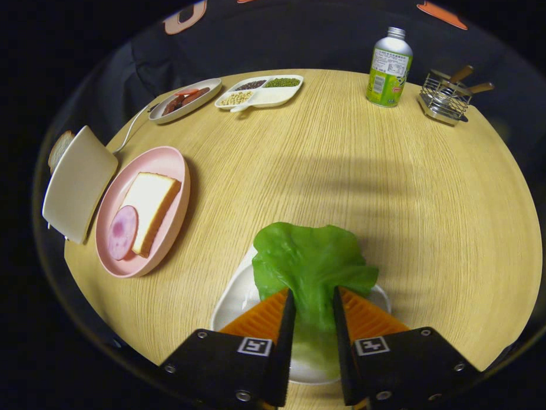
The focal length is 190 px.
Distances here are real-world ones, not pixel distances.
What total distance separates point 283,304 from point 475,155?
35.7 centimetres

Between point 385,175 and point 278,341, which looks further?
point 385,175

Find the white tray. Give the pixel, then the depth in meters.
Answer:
[233,305], 0.155 meters

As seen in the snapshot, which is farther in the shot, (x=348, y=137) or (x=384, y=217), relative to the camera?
(x=348, y=137)

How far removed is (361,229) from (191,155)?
266 millimetres

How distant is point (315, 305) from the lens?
11.6cm

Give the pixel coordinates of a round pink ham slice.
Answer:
(122, 232)

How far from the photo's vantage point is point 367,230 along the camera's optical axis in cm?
16.5

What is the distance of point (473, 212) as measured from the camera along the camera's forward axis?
0.136 m

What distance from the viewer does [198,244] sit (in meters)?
0.197

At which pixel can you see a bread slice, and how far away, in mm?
[152, 200], 210 mm

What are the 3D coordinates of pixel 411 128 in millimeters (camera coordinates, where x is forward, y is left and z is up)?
(214, -198, 138)

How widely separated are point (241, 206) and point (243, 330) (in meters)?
0.147

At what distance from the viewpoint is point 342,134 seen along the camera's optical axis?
0.231 metres

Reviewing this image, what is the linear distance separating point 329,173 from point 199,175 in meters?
0.168

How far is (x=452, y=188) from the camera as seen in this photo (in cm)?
15.8

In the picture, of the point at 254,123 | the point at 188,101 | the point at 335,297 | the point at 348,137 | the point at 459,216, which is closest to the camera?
the point at 335,297

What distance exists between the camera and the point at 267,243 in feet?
0.502

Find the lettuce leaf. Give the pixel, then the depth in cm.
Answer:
[310, 261], 13.8 cm

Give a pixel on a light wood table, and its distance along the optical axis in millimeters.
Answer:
(346, 169), 203 millimeters

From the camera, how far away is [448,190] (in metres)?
0.159

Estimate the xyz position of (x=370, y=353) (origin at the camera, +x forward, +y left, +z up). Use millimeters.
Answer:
(47, -34, -68)
